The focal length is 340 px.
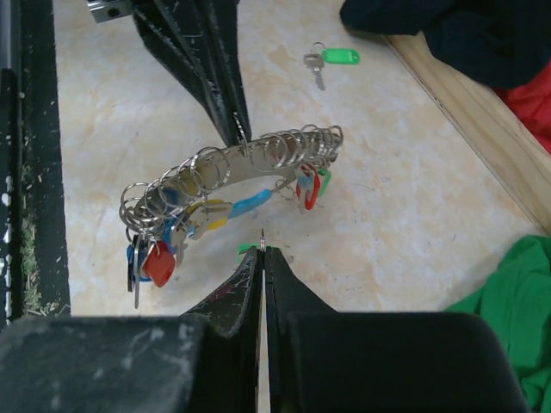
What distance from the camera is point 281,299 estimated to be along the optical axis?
0.289ft

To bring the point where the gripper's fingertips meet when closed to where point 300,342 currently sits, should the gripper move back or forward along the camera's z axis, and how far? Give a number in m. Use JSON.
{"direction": "back", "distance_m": 0.116}

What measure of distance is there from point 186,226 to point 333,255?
160mm

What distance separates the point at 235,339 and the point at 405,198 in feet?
1.13

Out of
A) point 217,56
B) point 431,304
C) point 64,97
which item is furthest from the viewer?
point 64,97

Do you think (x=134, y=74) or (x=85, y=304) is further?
(x=134, y=74)

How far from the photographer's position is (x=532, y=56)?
306 mm

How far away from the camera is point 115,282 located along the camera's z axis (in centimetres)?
28.0

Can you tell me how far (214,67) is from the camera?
0.15 m

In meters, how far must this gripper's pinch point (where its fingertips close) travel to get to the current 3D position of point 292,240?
0.17

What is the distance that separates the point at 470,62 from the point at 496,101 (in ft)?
0.16

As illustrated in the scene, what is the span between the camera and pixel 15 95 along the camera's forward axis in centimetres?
33.7

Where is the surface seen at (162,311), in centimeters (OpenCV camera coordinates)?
(-9.4, 8.5, 27.8)

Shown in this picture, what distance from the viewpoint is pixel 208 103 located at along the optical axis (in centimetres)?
16.8

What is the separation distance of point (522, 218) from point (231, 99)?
1.186 ft

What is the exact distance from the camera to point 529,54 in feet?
1.01

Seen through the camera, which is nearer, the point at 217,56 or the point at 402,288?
the point at 217,56

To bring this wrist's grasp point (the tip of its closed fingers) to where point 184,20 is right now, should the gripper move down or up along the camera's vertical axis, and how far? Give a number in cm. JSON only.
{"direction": "up", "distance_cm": 9.8}

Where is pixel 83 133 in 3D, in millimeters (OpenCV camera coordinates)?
(-188, -74, 326)

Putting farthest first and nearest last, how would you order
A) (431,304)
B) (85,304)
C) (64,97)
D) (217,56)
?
(64,97), (431,304), (85,304), (217,56)

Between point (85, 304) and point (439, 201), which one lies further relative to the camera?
point (439, 201)

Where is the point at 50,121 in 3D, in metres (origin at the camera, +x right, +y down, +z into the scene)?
(-0.230, -0.089, 0.340)

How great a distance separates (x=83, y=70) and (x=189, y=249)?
0.23m

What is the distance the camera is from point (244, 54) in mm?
393

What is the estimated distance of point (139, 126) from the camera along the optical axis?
338mm

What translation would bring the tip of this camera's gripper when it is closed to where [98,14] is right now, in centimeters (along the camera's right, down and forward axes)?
(-8.7, -12.0, 2.2)

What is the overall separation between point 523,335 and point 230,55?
305 mm
